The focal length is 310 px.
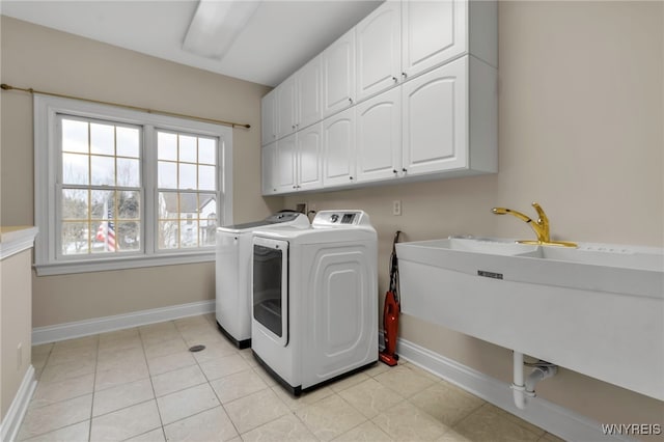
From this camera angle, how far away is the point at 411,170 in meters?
1.92

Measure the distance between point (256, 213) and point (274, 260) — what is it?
188 centimetres

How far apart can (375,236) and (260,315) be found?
1017 millimetres

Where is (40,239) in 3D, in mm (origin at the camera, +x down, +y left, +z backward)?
(157, 2514, -2652)

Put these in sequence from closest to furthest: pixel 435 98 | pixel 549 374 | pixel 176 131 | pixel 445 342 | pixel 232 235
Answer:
pixel 549 374 → pixel 435 98 → pixel 445 342 → pixel 232 235 → pixel 176 131

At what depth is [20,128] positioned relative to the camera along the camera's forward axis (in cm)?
258

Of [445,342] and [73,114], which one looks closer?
[445,342]

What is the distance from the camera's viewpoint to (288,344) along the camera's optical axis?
190 centimetres

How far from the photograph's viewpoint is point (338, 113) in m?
2.51

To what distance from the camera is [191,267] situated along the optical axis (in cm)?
338

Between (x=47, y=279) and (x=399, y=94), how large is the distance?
3310mm

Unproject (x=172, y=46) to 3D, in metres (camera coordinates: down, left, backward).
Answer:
(-1.67, 1.52, -2.94)

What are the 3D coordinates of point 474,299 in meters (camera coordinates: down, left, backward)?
(0.33, -0.59, -1.28)

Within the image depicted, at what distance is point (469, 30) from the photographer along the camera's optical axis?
1.61 metres

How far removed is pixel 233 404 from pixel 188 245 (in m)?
2.10

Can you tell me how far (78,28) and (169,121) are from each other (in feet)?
3.23

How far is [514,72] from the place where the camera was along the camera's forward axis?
5.78 ft

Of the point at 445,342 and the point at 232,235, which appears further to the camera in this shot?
the point at 232,235

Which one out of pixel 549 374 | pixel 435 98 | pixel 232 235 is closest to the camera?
pixel 549 374

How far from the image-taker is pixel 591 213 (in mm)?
1483

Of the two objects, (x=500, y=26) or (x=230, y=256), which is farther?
(x=230, y=256)

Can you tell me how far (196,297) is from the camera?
3.39 meters

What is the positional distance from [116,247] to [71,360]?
3.55 feet
